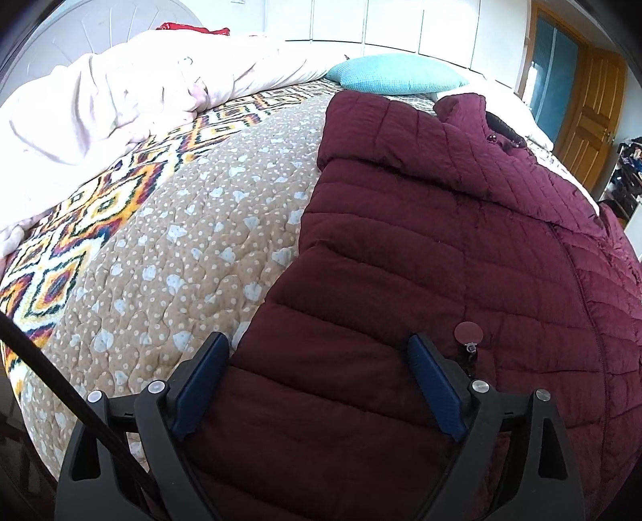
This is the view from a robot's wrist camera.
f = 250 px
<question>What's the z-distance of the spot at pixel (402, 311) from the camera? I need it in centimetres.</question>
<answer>about 11.2 cm</answer>
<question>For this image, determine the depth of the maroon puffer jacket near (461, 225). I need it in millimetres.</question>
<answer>about 157 mm</answer>
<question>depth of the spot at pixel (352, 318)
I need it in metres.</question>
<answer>about 0.108 m</answer>
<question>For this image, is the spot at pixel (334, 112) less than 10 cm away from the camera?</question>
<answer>no</answer>
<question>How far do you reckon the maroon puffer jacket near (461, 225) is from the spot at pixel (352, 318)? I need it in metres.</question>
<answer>about 0.116 m</answer>
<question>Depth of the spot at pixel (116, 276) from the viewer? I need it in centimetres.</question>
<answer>about 13.7 cm</answer>
